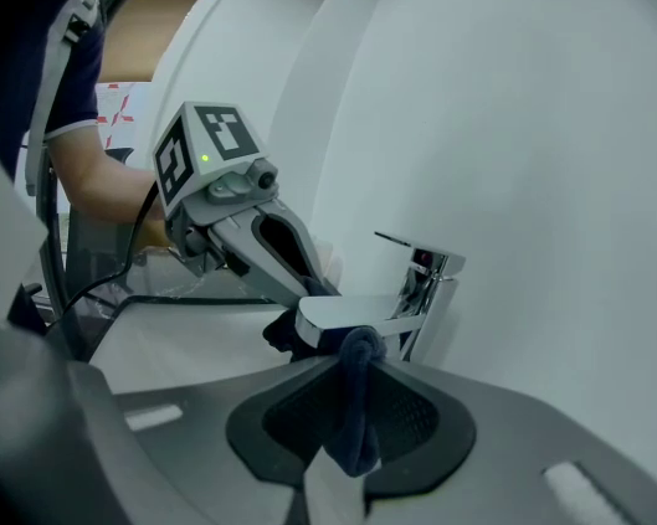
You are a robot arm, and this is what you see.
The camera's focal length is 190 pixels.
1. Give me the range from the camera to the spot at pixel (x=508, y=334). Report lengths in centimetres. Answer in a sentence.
The camera is separated from the spot at pixel (x=508, y=334) by 13.3 cm.
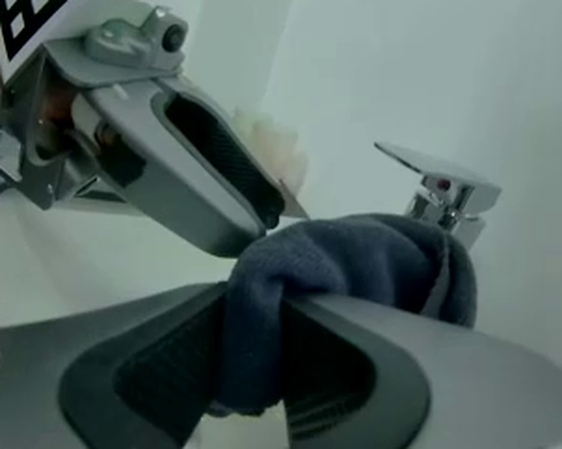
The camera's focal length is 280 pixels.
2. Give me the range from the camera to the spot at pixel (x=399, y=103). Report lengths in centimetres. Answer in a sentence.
The camera is separated from the spot at pixel (x=399, y=103) by 28.9 cm.
